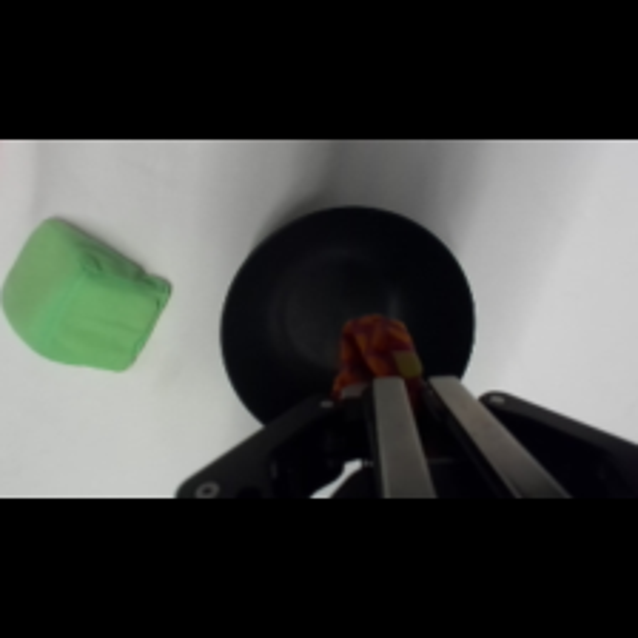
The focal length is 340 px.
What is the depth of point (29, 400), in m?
0.284
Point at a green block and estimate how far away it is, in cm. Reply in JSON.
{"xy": [72, 297], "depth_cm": 22.6}
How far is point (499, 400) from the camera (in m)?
0.107
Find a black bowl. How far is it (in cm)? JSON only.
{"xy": [286, 311], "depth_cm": 28.1}
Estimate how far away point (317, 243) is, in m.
0.258
